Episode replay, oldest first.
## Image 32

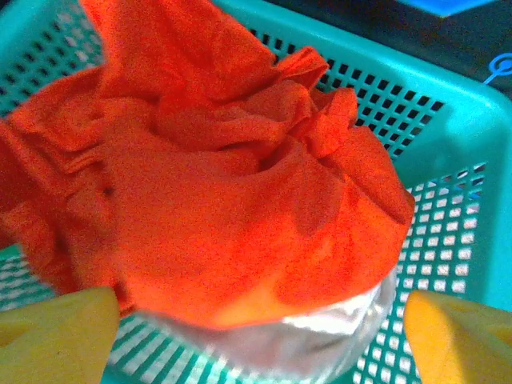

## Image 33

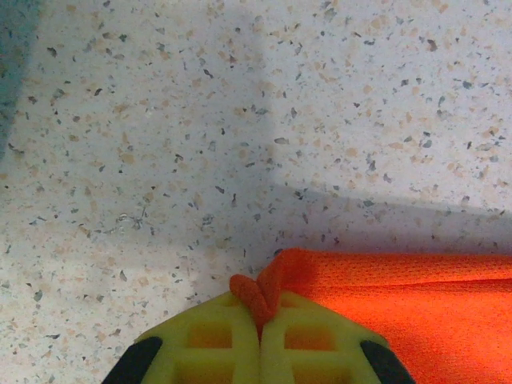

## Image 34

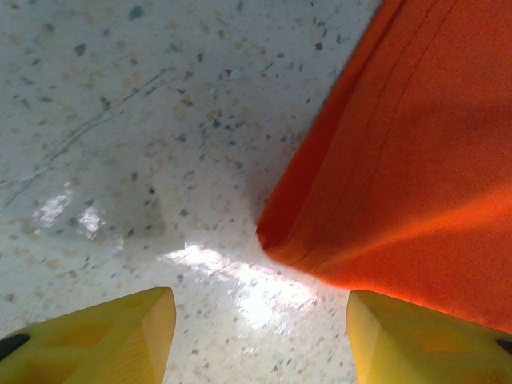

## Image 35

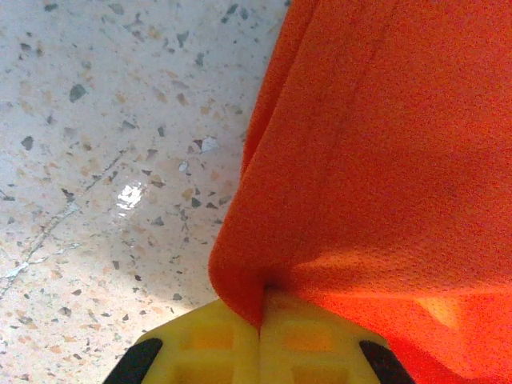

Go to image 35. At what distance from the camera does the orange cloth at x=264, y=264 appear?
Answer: 79 mm
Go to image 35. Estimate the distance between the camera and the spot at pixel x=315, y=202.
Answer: 76 mm
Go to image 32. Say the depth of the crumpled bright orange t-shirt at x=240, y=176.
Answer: 158 mm
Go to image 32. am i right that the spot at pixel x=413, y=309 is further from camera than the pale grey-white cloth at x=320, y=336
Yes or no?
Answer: no
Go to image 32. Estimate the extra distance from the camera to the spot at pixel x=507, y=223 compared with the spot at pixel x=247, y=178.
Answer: 28 mm
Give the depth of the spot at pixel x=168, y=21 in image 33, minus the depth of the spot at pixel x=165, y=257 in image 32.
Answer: -38 mm
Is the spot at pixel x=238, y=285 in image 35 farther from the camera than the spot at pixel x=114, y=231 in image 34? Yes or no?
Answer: no
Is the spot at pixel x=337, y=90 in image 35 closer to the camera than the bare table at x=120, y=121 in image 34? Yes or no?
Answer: yes
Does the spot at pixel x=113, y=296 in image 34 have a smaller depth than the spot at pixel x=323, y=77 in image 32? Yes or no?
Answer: yes
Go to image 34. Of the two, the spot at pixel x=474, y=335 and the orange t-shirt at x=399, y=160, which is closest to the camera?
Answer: the spot at pixel x=474, y=335
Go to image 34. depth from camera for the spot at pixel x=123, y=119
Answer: 95 mm
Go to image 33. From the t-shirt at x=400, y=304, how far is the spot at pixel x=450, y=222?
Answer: 35 mm
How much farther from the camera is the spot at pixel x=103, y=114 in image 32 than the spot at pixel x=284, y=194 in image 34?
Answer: 111 mm
